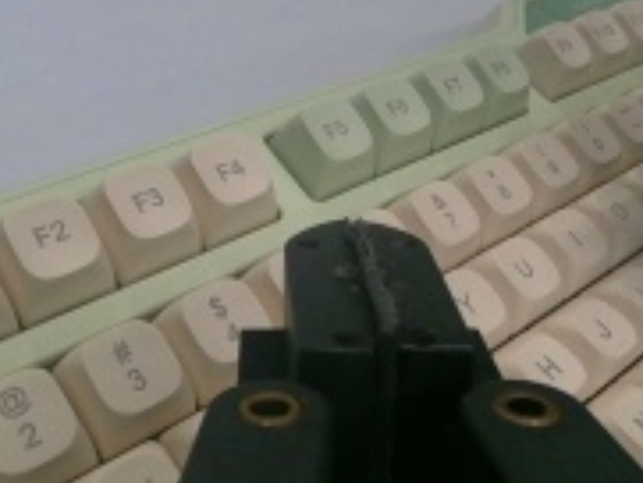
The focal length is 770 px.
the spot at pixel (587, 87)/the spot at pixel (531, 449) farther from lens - The spot at pixel (587, 87)
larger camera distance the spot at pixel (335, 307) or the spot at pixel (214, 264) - The spot at pixel (214, 264)
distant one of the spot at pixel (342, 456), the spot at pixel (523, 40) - The spot at pixel (523, 40)
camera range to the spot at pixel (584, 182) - 7.5 inches
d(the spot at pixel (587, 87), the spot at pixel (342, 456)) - 6.9 inches
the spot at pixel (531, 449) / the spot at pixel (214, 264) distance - 3.5 inches
